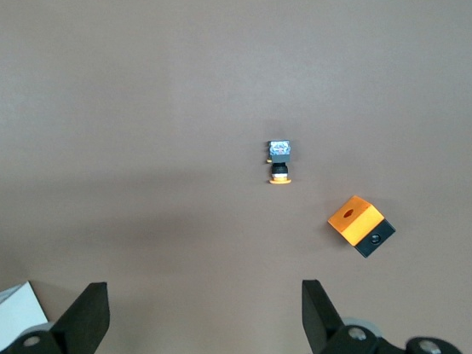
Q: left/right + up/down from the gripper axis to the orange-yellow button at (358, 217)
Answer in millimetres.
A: To center the orange-yellow button at (358, 217) on the tool axis, the gripper moves 234 mm to the right and 68 mm down.
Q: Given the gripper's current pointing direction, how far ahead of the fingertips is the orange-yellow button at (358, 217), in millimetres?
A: About 378 mm, forward only.
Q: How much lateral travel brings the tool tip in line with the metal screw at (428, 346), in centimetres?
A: For the metal screw at (428, 346): 6.9 cm to the right.
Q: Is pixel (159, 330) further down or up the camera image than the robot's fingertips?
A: Pixel (159, 330) is further down in the camera image.
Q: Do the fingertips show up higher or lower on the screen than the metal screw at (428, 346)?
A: The fingertips are higher in the shot.
